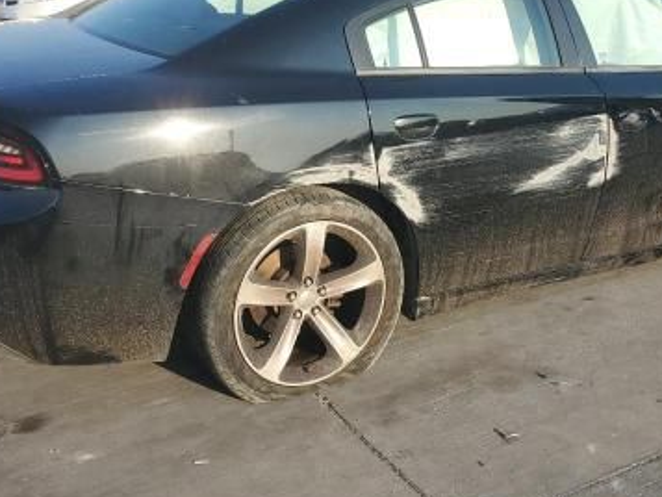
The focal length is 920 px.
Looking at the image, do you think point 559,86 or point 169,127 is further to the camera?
point 559,86

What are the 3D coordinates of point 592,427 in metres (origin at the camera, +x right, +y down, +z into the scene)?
(0.84, 0.57, 2.94)

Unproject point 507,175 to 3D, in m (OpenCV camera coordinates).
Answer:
(0.63, -0.26, 3.23)

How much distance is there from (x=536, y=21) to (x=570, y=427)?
4.88 ft

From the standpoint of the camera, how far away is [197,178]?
274 cm

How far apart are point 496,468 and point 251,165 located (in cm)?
116

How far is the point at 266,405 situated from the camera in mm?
3113

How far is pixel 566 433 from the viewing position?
2914 mm

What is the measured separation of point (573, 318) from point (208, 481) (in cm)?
170

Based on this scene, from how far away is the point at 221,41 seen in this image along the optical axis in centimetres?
295

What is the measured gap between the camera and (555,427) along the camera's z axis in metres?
2.95

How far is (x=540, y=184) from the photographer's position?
3.32 m

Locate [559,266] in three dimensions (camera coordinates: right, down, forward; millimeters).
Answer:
(886, 69, 3538)

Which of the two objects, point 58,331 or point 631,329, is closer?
point 58,331

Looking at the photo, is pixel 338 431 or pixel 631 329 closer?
pixel 338 431

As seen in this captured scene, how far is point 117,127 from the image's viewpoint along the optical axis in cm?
266

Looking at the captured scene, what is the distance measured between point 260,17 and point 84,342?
46.1 inches

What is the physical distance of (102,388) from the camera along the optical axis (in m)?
3.23

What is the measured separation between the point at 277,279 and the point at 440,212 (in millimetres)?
602

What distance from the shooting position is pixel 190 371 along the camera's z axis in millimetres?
3324

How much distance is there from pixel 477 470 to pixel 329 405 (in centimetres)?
59
